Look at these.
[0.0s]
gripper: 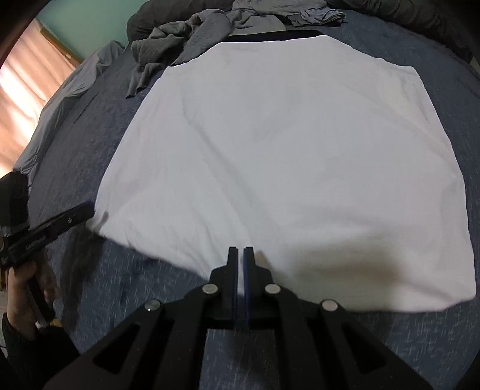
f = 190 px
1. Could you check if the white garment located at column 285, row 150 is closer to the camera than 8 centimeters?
no
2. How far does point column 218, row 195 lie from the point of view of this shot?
16.0 centimeters
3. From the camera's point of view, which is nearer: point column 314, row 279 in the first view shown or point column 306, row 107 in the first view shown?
point column 314, row 279 in the first view shown
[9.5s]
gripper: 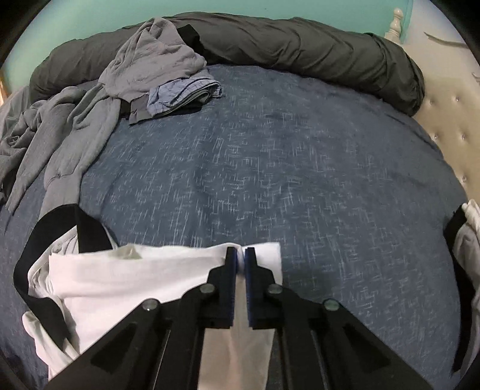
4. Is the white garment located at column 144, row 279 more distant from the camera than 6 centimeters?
yes
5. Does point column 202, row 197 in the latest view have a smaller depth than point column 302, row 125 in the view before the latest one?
no
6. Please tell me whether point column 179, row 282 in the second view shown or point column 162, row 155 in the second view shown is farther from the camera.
point column 162, row 155 in the second view shown
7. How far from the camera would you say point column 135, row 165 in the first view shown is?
21.0 centimeters
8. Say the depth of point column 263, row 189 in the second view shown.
20.9 centimeters
